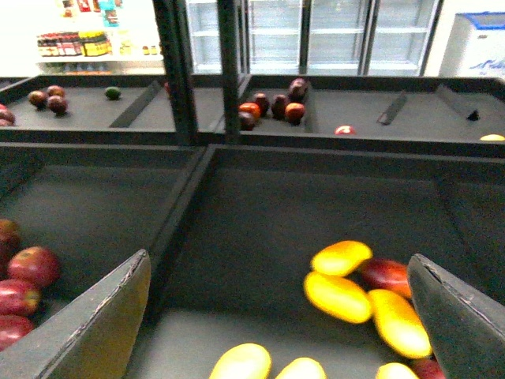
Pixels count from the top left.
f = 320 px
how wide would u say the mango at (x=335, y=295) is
Roughly 67 mm
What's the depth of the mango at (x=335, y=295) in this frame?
Roughly 535 mm
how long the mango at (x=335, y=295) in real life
Roughly 121 mm
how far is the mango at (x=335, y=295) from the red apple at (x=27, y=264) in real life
Roughly 574 mm
